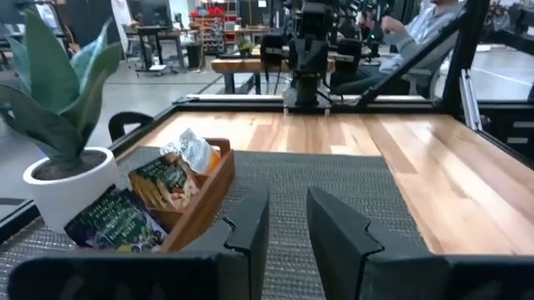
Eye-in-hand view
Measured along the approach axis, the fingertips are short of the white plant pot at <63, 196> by 0.173 meters.
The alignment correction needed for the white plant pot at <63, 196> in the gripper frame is 0.245 meters to the left and 0.096 meters down.
